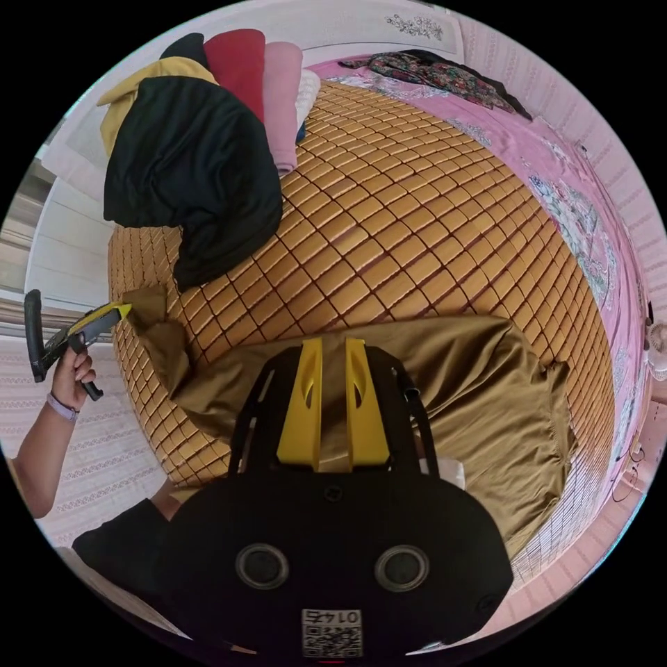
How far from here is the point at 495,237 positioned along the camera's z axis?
19.6cm

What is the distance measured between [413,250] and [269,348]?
0.691 ft

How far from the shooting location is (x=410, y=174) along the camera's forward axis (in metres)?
0.215

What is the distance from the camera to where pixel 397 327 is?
206 millimetres

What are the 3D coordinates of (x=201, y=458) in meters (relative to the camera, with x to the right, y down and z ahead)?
(-0.220, 0.197, 0.239)

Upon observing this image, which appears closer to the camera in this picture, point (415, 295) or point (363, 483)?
point (363, 483)

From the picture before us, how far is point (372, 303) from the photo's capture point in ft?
0.702

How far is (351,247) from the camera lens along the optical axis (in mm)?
220

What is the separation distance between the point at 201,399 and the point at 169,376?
0.241ft

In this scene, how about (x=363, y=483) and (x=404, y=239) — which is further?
(x=404, y=239)

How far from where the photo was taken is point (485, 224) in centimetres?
19.8

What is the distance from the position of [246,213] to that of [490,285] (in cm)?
32.1

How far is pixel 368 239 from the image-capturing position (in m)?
0.219

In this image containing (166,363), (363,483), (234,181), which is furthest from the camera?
(166,363)

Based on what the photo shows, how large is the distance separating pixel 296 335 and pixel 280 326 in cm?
2.4

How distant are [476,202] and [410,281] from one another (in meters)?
0.188

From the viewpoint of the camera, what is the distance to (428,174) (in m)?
0.211

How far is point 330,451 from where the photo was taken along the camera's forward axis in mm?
208

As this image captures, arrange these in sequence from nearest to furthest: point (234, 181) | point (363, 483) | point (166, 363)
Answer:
point (363, 483) → point (234, 181) → point (166, 363)

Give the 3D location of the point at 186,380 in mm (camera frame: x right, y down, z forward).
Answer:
(-227, 63, 242)

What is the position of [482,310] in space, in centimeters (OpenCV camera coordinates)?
(18.1, -3.5, 19.7)

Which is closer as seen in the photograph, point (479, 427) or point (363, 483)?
point (363, 483)

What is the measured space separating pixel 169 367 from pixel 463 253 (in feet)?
1.478
